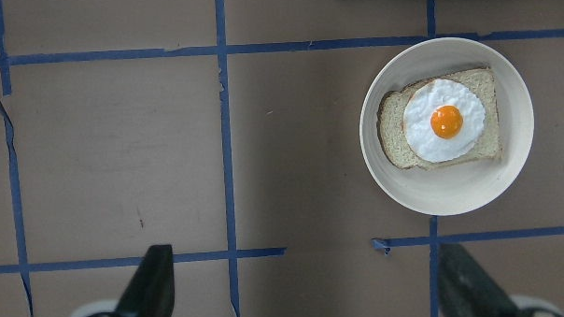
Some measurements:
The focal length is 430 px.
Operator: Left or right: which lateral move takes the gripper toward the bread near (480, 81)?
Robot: right
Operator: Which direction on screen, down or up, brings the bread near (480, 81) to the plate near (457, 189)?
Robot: down
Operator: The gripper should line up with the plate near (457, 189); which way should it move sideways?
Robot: right
